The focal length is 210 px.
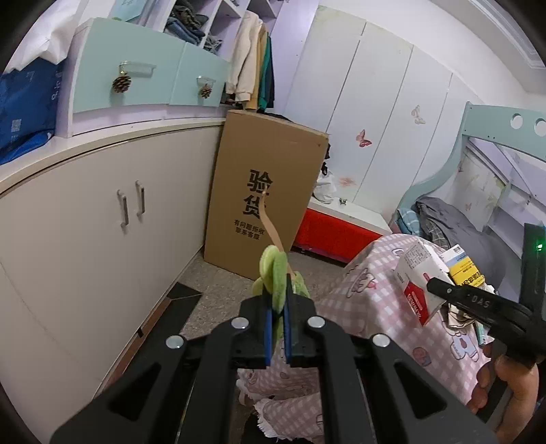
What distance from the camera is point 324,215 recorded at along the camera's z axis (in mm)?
1302

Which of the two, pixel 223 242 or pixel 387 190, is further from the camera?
pixel 387 190

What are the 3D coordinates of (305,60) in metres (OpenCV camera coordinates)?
(0.218, -1.165, 1.110)

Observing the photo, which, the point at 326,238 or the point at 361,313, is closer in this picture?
the point at 361,313

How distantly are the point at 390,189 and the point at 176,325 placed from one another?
166.6 cm

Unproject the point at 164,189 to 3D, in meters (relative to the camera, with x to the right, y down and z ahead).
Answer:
(-0.352, -0.125, 0.600)

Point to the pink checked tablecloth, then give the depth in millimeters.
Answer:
[372,273], 272 millimeters

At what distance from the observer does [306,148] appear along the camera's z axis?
2.540 feet

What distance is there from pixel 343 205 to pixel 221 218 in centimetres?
87.5

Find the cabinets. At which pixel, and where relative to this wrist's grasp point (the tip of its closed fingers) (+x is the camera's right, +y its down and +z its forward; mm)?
[102,222], offset (-398, -47, 236)

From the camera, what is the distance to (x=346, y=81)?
114.2 cm

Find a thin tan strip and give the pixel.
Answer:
(269,224)

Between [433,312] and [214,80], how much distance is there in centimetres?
98.7

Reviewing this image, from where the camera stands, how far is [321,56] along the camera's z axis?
1078 millimetres

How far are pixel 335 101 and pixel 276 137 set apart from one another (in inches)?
32.13

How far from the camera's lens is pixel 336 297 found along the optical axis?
0.303 metres

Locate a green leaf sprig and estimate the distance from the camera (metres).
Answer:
(274, 273), 0.090 metres

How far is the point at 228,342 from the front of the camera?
64 mm

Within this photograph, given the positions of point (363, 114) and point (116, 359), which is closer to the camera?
point (116, 359)

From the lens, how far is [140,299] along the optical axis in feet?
2.028

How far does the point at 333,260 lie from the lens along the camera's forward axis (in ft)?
4.945

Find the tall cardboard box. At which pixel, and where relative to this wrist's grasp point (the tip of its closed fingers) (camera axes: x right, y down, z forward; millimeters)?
(292, 176), offset (74, -245, 713)
